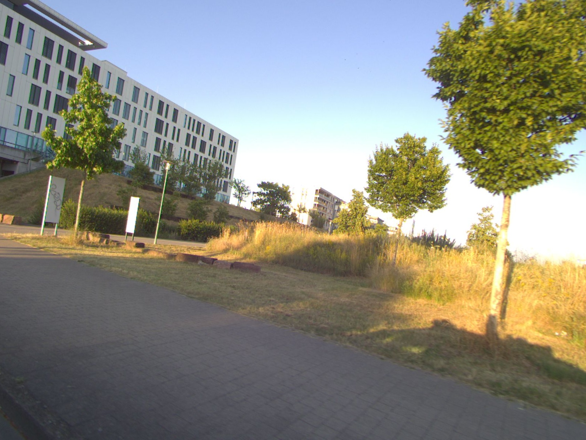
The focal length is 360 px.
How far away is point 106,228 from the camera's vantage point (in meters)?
20.6

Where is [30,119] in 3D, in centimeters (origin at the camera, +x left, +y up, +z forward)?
(3689, 1355, 5102)

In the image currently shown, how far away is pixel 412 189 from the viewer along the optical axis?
1360cm

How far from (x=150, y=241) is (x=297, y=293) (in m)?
14.5

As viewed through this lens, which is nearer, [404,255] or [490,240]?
[404,255]

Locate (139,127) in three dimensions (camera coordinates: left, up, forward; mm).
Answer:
(28571, 16541, 67624)

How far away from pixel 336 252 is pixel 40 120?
5401cm

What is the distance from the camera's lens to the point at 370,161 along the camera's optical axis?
1533 cm

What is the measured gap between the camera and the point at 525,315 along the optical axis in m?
7.54

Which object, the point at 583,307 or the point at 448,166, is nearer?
the point at 583,307

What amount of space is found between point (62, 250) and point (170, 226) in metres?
24.1

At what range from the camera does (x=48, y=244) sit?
1094cm

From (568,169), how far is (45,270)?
9.03m

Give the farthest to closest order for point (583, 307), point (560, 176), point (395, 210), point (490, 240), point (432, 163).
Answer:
point (490, 240) > point (395, 210) > point (432, 163) > point (583, 307) > point (560, 176)

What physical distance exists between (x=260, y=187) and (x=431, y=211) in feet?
178

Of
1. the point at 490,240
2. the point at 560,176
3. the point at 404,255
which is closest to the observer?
the point at 560,176

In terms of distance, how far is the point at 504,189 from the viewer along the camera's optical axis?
17.3 ft

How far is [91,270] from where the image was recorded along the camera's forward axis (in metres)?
7.84

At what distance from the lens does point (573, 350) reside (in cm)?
650

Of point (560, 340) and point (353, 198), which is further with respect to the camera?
point (353, 198)

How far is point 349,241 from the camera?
2019 centimetres

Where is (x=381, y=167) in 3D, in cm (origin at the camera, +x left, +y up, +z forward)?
(-359, 207, 1479)

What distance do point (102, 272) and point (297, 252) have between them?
10245 mm
